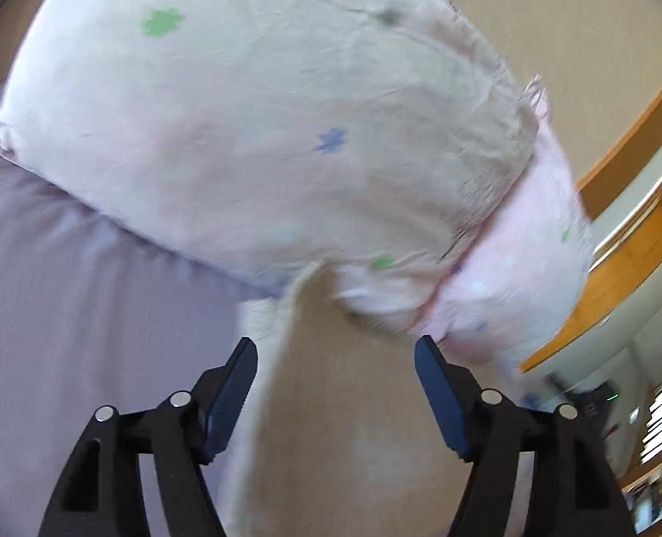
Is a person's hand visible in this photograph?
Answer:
No, no person's hand is visible.
For this image, determine the depth of the spot at (x=339, y=456).
Answer:
182 mm.
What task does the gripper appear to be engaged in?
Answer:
Handling fabric on a bed
Give the depth of point (x=213, y=127) relative to the camera.
Answer:
129 mm.
Depth to point (x=151, y=171), please.
Answer:
132 mm.
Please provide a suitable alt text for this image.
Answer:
An open black gripper reaches towards beige fabric beside patterned pillows on a lilac surface.
